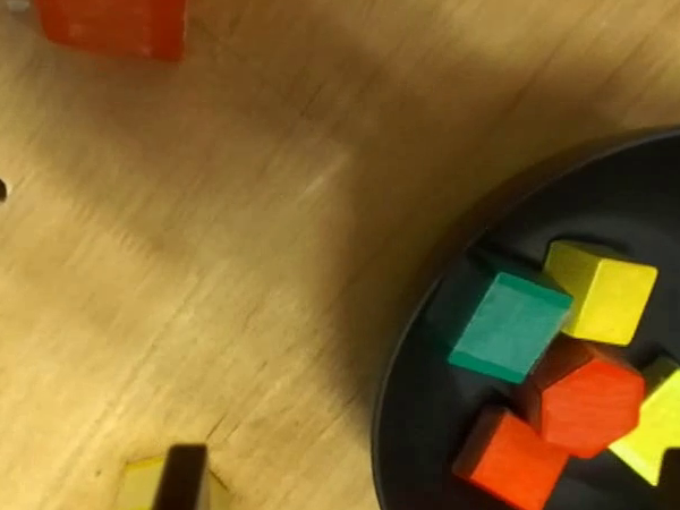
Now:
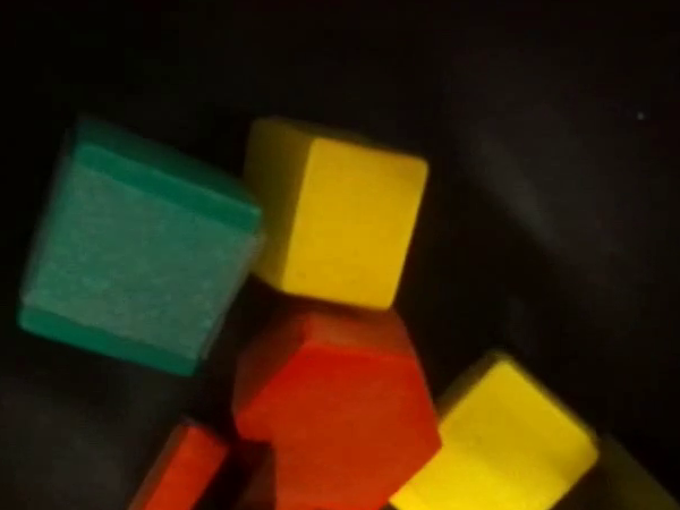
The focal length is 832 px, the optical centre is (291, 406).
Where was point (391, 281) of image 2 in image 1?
[630, 331]
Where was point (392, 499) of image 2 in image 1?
[610, 446]
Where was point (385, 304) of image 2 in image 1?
[625, 342]
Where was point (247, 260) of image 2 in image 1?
[561, 322]
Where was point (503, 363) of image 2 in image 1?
out of view
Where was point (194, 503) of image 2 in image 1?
on the gripper
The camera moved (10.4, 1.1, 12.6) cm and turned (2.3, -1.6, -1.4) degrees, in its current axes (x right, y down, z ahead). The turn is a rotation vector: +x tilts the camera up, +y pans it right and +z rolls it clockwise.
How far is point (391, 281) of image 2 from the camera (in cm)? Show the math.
Match in image 1: (630, 331)
Lens distortion: small
Corrected for the turn = (630, 331) rotated by (-2.3, 1.6, 1.4) degrees = (658, 373)
Shift in x = 658 − 391 = 267 px
Pixels from centre = 658 − 291 = 367 px
Depth = (focal length × move right − pixels from centre × move ahead) / shift = (832 × 10.4 − 367 × 12.6) / 267 = (8652.8 − 4624.2) / 267 = 4028.6 / 267 = 15.1 cm
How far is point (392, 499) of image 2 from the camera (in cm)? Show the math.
Match in image 1: (610, 446)
Lens distortion: small
Corrected for the turn = (610, 446) rotated by (-2.3, 1.6, 1.4) degrees = (636, 488)
Shift in x = 636 − 392 = 244 px
Pixels from centre = 636 − 291 = 345 px
Depth = (focal length × move right − pixels from centre × move ahead) / shift = (832 × 10.4 − 345 × 12.6) / 244 = (8652.8 − 4347) / 244 = 4305.8 / 244 = 17.6 cm
